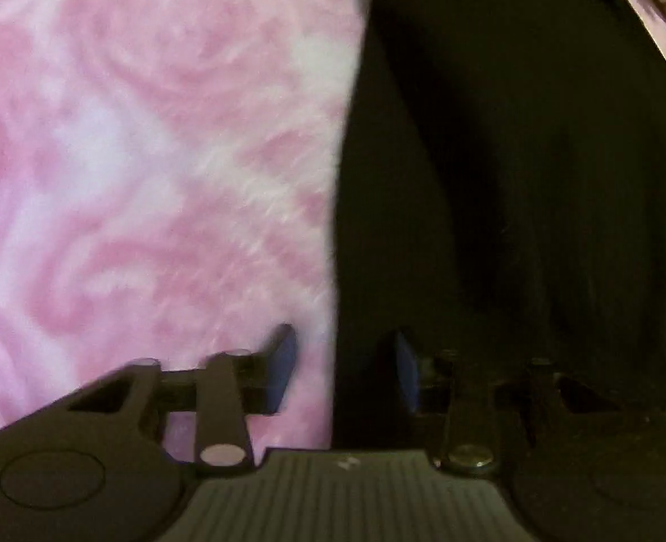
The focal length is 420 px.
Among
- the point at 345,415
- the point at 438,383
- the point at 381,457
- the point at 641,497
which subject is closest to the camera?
the point at 641,497

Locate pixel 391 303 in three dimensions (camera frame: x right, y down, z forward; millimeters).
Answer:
(21, 12, 150)

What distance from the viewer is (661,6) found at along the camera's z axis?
32.0cm

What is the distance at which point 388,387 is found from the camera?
145mm

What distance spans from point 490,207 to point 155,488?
152 millimetres

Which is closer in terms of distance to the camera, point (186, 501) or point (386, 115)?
point (186, 501)

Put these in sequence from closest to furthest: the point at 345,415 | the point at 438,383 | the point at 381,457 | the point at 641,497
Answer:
the point at 641,497 < the point at 381,457 < the point at 438,383 < the point at 345,415

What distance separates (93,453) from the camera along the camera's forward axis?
58mm

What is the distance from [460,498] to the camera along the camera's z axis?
2.11 inches

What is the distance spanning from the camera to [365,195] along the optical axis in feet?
0.508

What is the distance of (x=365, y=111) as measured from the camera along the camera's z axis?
0.538ft

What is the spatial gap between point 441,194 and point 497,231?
0.028 meters

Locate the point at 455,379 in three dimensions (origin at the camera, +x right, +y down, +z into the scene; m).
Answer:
(0.027, 0.025, 0.091)

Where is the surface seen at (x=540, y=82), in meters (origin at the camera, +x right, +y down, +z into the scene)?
(0.110, -0.098, 0.188)

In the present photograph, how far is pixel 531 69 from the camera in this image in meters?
0.187

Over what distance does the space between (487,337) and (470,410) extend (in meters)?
0.089

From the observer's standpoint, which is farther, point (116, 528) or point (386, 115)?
point (386, 115)

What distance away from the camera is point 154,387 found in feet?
0.278

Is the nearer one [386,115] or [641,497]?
[641,497]

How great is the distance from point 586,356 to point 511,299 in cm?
5.9

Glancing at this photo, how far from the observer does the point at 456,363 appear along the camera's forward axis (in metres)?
0.100

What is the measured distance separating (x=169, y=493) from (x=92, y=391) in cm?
4.0

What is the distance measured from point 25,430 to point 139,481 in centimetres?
2.8
